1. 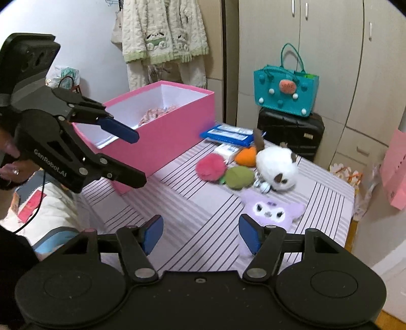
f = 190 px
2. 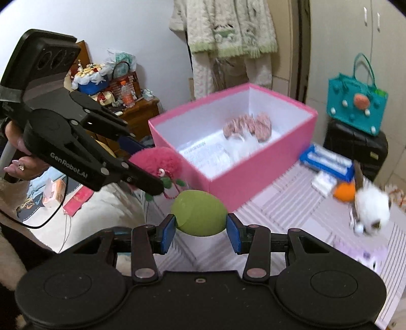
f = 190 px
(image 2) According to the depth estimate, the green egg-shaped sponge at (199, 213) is 5.7 in from the camera.
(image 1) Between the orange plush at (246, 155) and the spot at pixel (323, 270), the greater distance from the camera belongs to the orange plush at (246, 155).
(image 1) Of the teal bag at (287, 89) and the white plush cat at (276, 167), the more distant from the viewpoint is the teal bag.
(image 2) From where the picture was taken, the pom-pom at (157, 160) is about 7.1 in away.
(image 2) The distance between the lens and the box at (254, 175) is 10.9 in.
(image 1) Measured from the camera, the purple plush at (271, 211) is 9.7 in away.
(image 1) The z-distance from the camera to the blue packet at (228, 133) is 15.4 in.
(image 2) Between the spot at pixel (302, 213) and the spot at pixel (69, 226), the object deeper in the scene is the spot at pixel (69, 226).
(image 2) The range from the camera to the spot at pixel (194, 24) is 27.3 in.
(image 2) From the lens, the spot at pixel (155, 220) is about 12.6 in away.
